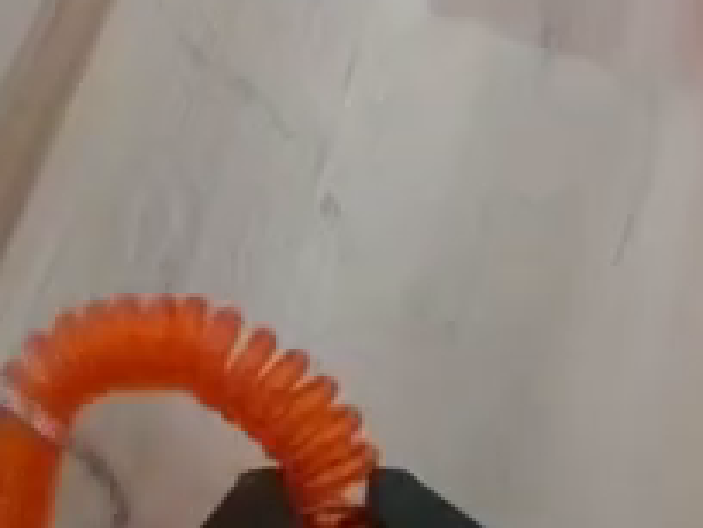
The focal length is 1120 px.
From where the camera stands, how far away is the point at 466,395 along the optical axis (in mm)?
141

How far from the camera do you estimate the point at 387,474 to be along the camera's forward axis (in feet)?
0.348

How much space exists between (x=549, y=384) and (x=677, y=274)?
2.5cm

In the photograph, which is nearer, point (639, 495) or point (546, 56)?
point (639, 495)

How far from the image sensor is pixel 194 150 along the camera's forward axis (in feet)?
0.494

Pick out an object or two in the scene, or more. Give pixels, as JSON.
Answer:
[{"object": "ring", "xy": [325, 515]}]

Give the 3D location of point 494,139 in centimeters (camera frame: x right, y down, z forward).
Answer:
(1.9, -1.7, 15.9)

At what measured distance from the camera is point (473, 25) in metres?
0.167

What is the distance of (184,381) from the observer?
100mm

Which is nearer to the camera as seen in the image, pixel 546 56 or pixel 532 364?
pixel 532 364

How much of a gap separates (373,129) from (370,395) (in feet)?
0.127

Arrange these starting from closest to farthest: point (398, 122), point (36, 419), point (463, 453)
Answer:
point (36, 419)
point (463, 453)
point (398, 122)

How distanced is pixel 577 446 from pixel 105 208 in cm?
6.7

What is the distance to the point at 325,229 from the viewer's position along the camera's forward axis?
0.148 metres

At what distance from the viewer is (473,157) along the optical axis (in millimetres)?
157

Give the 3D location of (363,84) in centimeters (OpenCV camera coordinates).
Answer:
(0.1, -2.5, 16.0)

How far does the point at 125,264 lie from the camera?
141 millimetres
